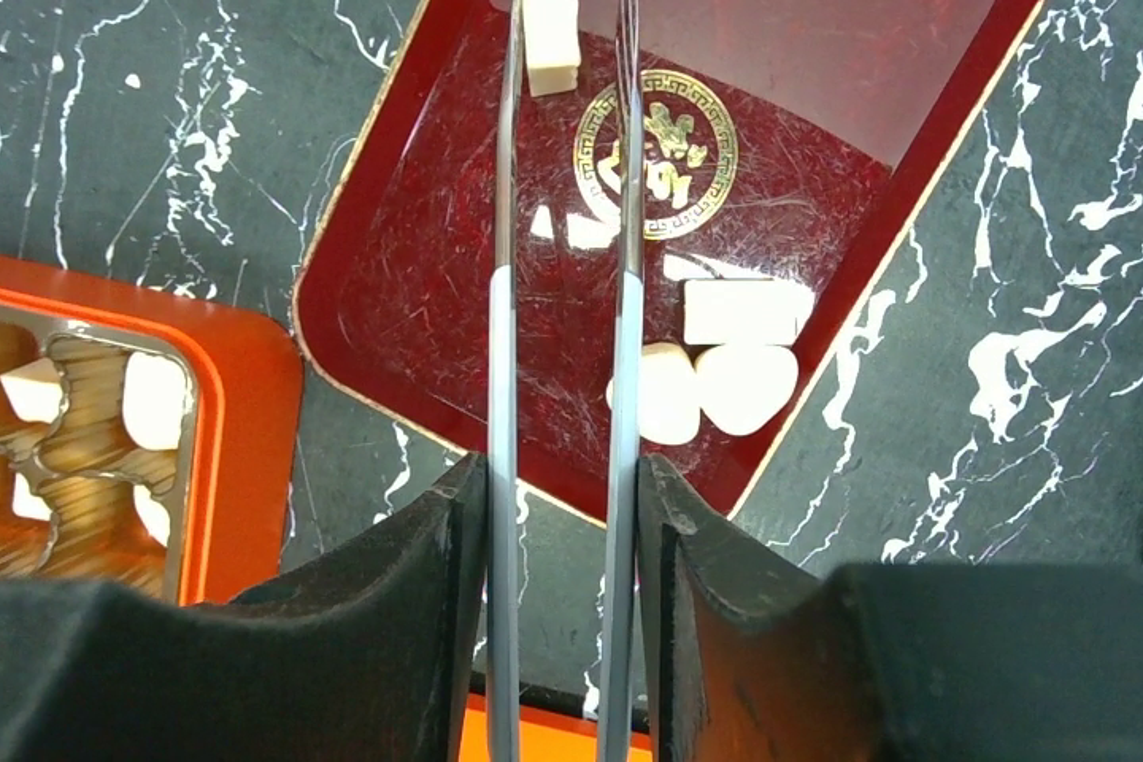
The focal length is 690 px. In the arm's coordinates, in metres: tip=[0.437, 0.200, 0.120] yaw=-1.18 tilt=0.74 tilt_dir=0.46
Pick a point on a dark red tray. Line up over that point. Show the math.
Dark red tray: pixel (827, 88)
Where the gripper would land: (592, 399)
Gap right in the picture ≈ 0.080 m
Gap up in the picture ≈ 0.104 m
Picture right, in the arm's axes = (cos(yaw), sin(yaw)) = (cos(-1.18), sin(-1.18)) = (0.381, -0.925)
Picture up, in the arm's axes = (-sin(yaw), cos(yaw)) = (0.925, 0.381)
Move = gap right × picture right + gap up × picture up = 0.080 × (0.381, -0.925) + 0.104 × (0.925, 0.381) = (0.127, -0.034) m
Goal = tip + move = (0.437, 0.200) + (0.127, -0.034) = (0.564, 0.166) m
Distance to move = √(0.127² + (-0.034)²) = 0.131 m
Lined up before the move (within 0.02 m)? 0.131 ≥ 0.02, so no
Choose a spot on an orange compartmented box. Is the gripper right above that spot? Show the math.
Orange compartmented box: pixel (80, 488)
Where the gripper would land: (592, 399)
Gap right in the picture ≈ -0.161 m
Gap up in the picture ≈ -0.022 m
Picture right, in the arm's axes = (cos(yaw), sin(yaw)) = (cos(-1.18), sin(-1.18)) = (0.381, -0.925)
Picture up, in the arm's axes = (-sin(yaw), cos(yaw)) = (0.925, 0.381)
Move = gap right × picture right + gap up × picture up = -0.161 × (0.381, -0.925) + (-0.022) × (0.925, 0.381) = (-0.082, 0.141) m
Goal = tip + move = (0.437, 0.200) + (-0.082, 0.141) = (0.355, 0.341) m
Distance to move = √((-0.082)² + 0.141²) = 0.163 m
Lined up (within 0.02 m)? 0.163 ≥ 0.02, so no
